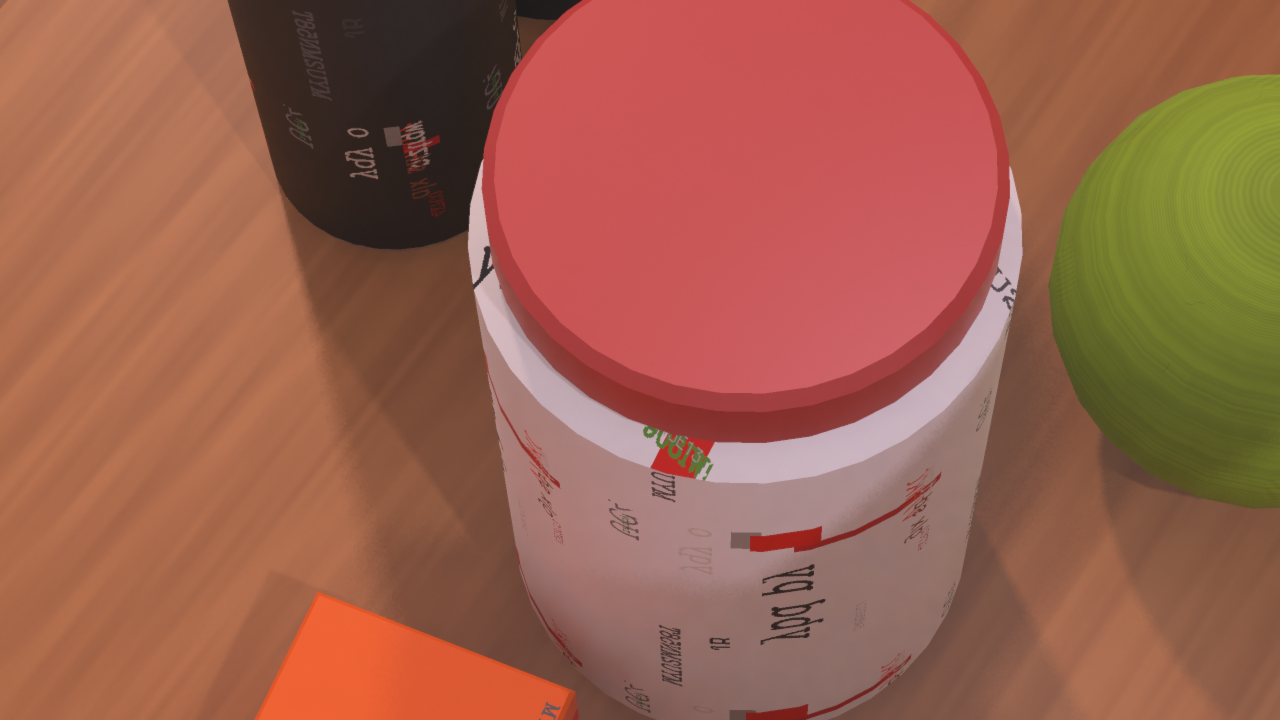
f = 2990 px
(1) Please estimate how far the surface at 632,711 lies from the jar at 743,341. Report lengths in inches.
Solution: 5.7 inches
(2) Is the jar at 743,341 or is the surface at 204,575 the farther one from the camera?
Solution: The surface at 204,575
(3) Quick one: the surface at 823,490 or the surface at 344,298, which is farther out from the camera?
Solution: The surface at 344,298
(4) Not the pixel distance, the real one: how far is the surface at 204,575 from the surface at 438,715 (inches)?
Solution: 3.0 inches
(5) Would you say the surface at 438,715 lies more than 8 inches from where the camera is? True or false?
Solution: True
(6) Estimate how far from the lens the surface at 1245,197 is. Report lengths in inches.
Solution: 20.5 inches
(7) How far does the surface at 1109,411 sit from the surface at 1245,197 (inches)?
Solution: 1.9 inches
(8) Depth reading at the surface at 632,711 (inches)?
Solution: 22.1 inches
